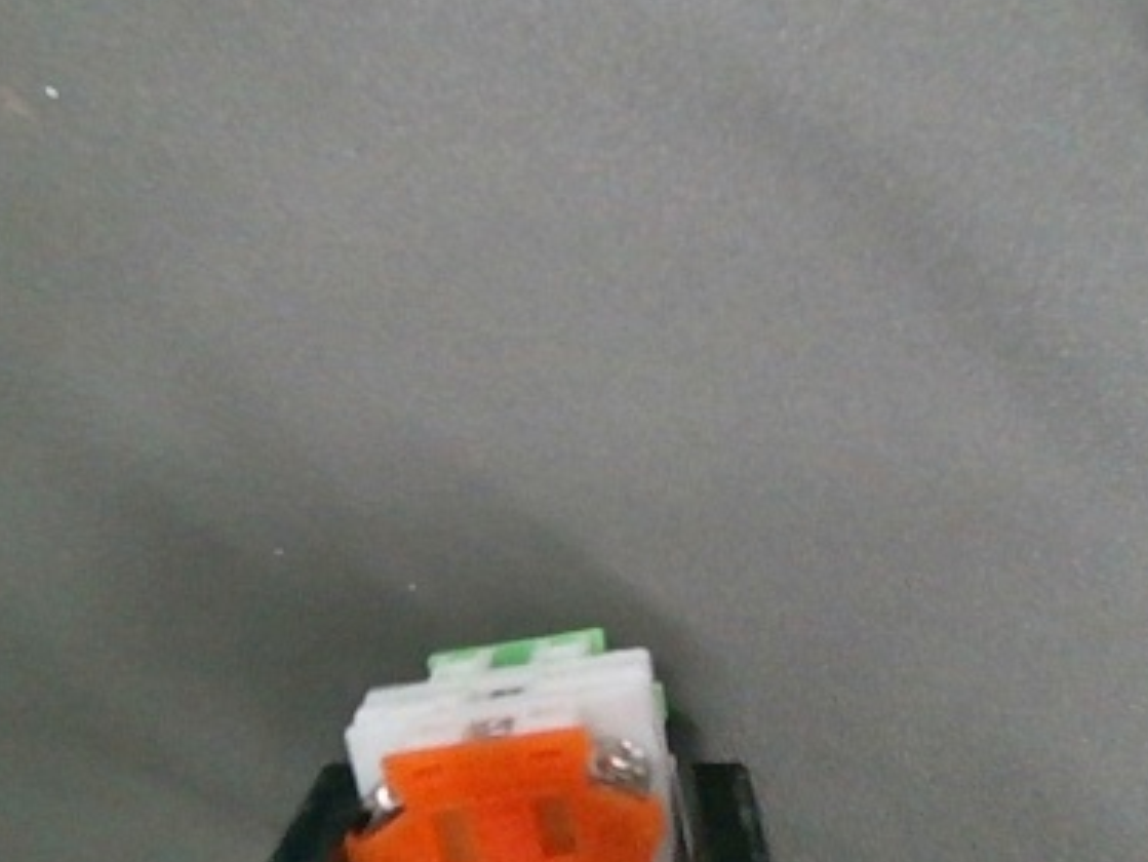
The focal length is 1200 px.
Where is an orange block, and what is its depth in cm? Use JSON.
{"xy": [503, 820], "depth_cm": 13.1}
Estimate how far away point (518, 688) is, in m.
0.140
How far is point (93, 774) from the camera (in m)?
0.167
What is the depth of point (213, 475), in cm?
15.6
